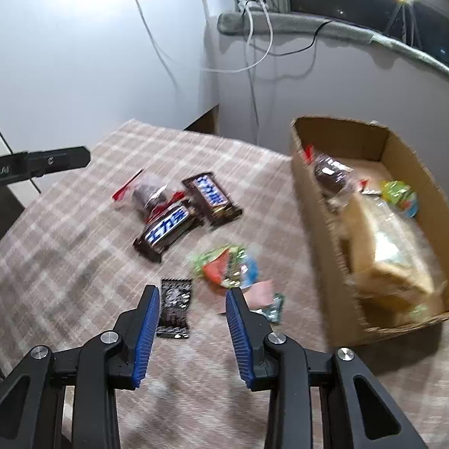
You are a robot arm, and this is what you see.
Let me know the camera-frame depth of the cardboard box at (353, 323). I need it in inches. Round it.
4in

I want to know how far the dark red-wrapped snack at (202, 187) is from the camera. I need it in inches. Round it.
10in

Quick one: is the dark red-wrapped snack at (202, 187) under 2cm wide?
no

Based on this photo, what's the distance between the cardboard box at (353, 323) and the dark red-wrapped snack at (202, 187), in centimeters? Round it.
20cm

